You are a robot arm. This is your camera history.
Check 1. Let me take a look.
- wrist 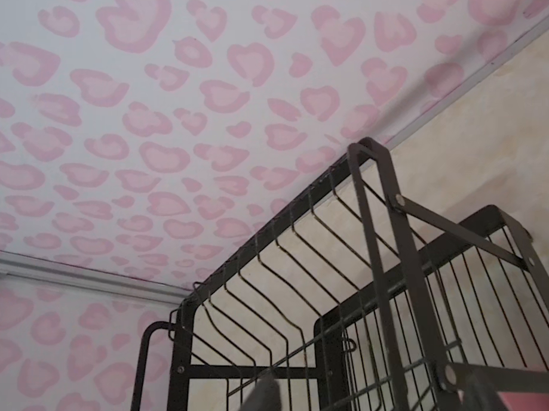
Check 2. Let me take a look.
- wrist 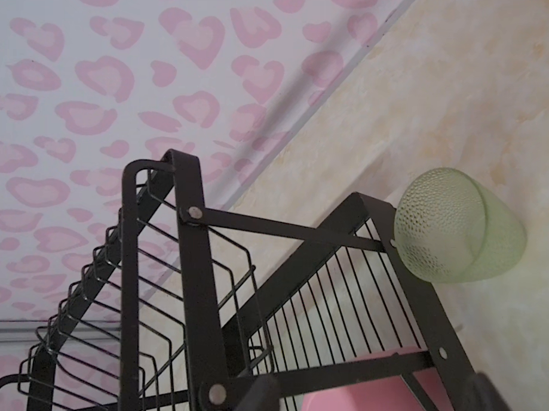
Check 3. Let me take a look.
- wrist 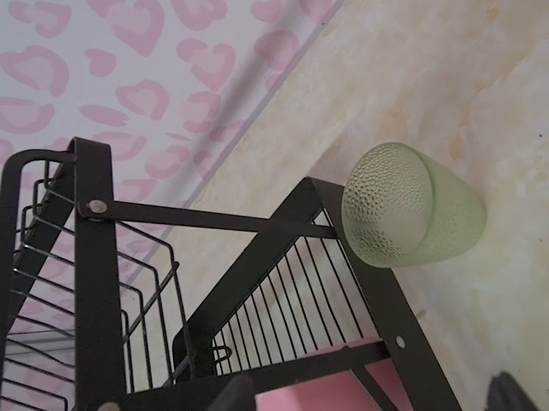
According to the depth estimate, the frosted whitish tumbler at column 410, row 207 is 23.6cm from the camera.
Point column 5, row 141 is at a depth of 58.4cm.
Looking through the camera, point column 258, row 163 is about 56.0cm away.
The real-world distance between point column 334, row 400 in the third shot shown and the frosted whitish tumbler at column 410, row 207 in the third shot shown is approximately 12.3cm.
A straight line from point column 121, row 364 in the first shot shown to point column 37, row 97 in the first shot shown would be 56.4cm long.
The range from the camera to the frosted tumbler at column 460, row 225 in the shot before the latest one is 25.3cm.
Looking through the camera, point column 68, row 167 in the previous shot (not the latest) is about 65.2cm away.
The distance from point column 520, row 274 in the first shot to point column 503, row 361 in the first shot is 8.3cm.
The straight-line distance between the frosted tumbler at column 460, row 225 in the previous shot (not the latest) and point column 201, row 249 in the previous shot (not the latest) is 16.4cm.
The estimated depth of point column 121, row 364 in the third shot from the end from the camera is 95.4cm.
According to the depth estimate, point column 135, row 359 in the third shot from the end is 97.1cm from the camera.
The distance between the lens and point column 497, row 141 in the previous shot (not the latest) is 33.4cm.
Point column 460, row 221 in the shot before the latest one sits 25.4cm from the camera.
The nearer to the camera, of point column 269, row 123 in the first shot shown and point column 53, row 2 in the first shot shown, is point column 53, row 2 in the first shot shown.
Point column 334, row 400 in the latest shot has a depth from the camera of 25.9cm.
